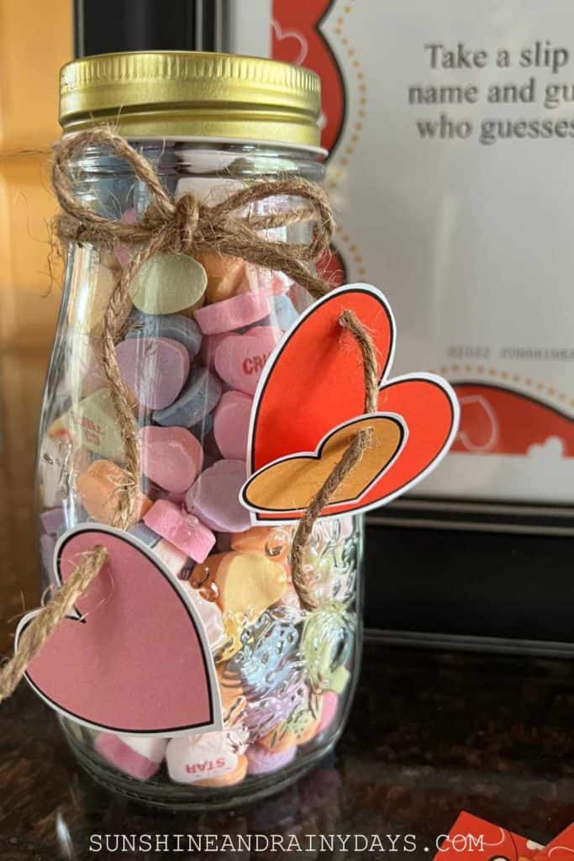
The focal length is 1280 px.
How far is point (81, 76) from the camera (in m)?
0.229
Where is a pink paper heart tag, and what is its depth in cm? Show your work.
Position in the image: (128, 646)
Opposite edges: (72, 529), (171, 736)
Apparent span = √((171 − 72)² + (736 − 529)²) = 229 px
True span ≈ 4.0 cm
Depth = focal length × true span ÷ apparent span = 1280 × 4.0 ÷ 229 = 22.4 cm
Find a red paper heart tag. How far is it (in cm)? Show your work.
Position in the image: (335, 414)
Opposite edges: (281, 522), (392, 317)
Apparent span = √((392 − 281)² + (522 − 317)²) = 233 px
True span ≈ 4.2 cm
Depth = focal length × true span ÷ apparent span = 1280 × 4.2 ÷ 233 = 23.1 cm
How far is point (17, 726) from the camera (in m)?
0.286
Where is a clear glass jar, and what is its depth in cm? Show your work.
Position in the image: (84, 451)
Opposite edges: (146, 136), (250, 797)
Apparent span = √((250 − 146)² + (797 − 136)²) = 669 px
True span ≈ 13.0 cm
Depth = focal length × true span ÷ apparent span = 1280 × 13.0 ÷ 669 = 24.9 cm
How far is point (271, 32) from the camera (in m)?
0.288
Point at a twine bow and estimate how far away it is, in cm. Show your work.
Position in the image: (196, 216)
Opposite edges: (55, 187), (328, 245)
Apparent span = √((328 − 55)² + (245 − 187)²) = 279 px
True span ≈ 5.0 cm
Depth = focal length × true span ÷ apparent span = 1280 × 5.0 ÷ 279 = 22.9 cm
